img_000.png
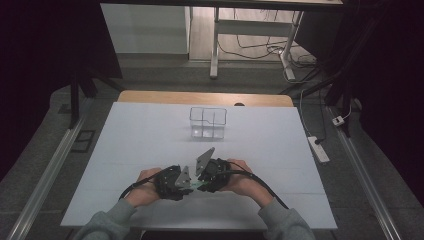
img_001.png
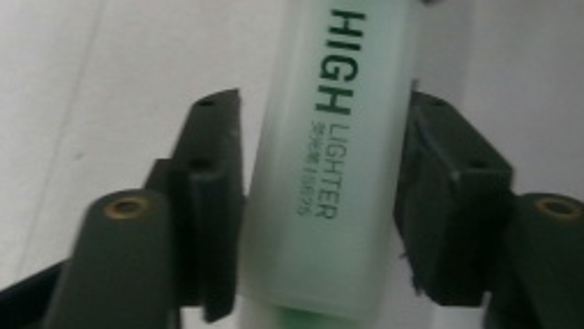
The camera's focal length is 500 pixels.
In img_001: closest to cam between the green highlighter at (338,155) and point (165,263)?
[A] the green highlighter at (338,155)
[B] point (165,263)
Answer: B
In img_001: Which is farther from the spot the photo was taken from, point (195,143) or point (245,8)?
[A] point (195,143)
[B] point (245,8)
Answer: B
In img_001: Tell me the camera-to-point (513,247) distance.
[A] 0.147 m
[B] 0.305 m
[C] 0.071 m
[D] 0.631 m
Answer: C
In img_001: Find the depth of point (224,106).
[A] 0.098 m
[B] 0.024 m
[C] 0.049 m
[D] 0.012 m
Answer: A
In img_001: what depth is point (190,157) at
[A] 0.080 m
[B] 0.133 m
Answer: A
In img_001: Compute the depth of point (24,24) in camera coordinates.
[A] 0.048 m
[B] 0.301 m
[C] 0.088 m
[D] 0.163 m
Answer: D
